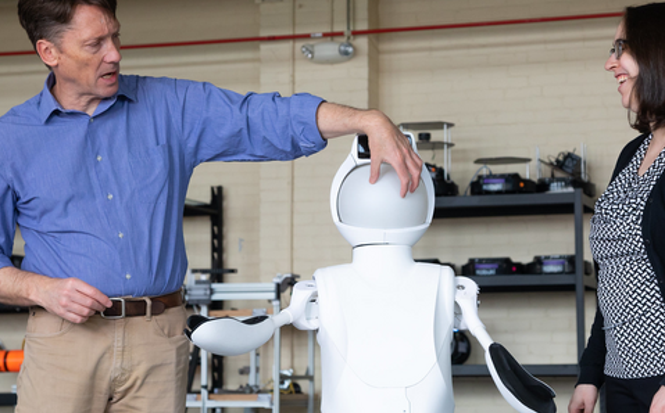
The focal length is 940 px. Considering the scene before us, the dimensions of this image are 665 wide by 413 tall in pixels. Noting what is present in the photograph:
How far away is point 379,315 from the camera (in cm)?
204

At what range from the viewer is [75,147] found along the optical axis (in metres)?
1.97

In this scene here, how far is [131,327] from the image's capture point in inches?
75.6

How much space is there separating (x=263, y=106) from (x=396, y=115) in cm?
372

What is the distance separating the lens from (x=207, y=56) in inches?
237

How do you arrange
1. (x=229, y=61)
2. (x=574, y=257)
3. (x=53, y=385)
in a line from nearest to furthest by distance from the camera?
(x=53, y=385) < (x=574, y=257) < (x=229, y=61)

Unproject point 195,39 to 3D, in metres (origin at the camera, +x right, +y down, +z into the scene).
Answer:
(-0.88, -1.07, 6.05)

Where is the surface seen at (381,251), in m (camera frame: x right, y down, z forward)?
(0.11, 0.10, 2.11)

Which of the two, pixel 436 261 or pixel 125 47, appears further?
pixel 125 47

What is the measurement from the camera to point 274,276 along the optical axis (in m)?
5.40

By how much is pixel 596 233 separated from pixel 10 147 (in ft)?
4.00

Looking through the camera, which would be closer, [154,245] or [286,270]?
[154,245]

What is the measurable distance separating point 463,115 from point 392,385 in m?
3.77

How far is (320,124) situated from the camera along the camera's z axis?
6.59 feet

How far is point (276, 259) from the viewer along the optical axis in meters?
5.60

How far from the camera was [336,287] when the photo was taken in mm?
2107

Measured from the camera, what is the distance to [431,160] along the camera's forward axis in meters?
5.59

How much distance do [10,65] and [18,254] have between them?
4.09ft

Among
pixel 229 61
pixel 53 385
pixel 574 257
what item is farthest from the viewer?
pixel 229 61

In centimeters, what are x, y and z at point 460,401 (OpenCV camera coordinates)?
(74, 113, 540)

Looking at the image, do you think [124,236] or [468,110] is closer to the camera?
[124,236]

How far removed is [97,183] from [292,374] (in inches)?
129

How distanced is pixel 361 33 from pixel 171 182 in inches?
146
